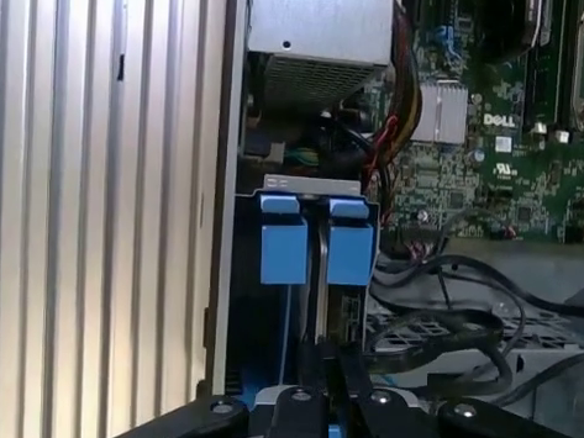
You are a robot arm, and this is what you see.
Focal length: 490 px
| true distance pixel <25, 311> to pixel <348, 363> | 28.4 centimetres |
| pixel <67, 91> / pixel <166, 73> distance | 7.0 centimetres |
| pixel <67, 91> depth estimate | 34.1 centimetres |
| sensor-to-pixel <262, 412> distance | 11.9 centimetres |
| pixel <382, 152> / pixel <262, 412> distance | 21.2 centimetres |
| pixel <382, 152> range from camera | 30.1 centimetres |
